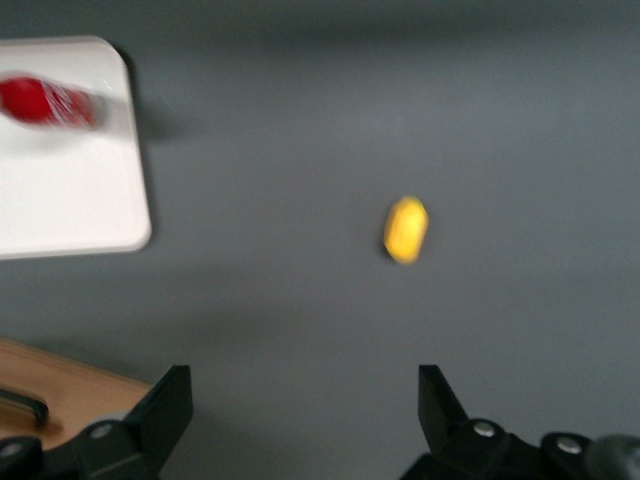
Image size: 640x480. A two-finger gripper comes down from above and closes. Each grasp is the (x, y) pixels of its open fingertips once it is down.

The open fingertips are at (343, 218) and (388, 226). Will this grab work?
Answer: No

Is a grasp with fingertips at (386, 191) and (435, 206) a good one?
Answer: No

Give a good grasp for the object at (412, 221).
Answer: [[380, 223], [422, 235]]

